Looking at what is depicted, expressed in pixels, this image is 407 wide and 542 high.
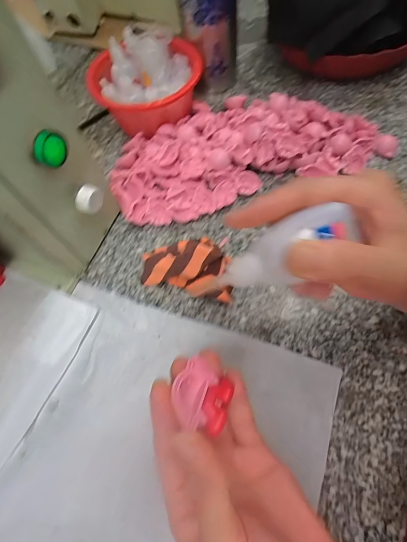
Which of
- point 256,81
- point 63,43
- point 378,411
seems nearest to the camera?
point 378,411

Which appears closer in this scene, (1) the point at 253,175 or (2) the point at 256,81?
(1) the point at 253,175

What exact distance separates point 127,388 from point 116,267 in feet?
0.453

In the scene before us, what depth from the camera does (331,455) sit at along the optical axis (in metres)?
0.259

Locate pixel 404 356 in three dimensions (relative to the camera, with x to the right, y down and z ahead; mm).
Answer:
(190, 81, 285)

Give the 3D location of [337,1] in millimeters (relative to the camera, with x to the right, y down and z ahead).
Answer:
(177, -357, 394)

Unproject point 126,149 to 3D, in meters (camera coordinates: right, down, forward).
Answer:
(-0.106, -0.168, 0.416)

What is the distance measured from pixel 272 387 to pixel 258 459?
0.320 feet

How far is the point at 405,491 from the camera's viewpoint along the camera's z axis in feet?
0.800

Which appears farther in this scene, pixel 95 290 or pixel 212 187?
pixel 212 187

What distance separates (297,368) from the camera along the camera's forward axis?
286 millimetres

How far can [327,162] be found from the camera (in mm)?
375

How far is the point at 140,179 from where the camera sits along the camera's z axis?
380mm

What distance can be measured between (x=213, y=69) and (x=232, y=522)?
0.505 m

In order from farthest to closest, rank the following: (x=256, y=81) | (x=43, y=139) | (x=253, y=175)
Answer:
1. (x=256, y=81)
2. (x=253, y=175)
3. (x=43, y=139)

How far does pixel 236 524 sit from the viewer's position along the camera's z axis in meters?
0.140

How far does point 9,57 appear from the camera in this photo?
19.9 centimetres

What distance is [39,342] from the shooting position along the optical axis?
1.014ft

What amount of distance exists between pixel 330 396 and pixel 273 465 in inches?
4.64

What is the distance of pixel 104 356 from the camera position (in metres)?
0.303

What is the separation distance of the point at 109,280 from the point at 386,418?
0.307m

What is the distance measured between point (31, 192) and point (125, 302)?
138 mm

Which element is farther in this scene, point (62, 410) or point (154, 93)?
point (154, 93)
